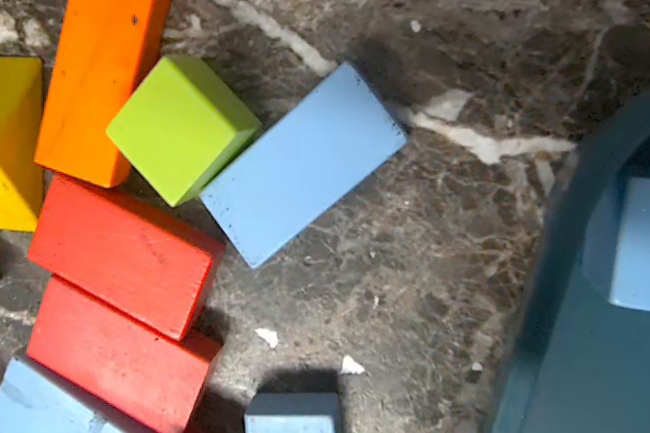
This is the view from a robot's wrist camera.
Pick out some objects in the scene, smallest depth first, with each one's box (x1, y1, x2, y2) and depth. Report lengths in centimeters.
1. green block: [107, 57, 262, 206], 18.0 cm
2. light blue block: [201, 65, 407, 268], 18.7 cm
3. red block: [29, 175, 224, 340], 20.2 cm

